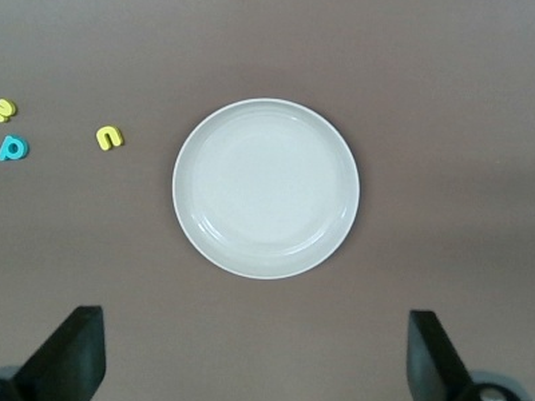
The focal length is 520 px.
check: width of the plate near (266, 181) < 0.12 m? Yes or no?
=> No
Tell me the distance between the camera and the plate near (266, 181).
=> ~0.566 m
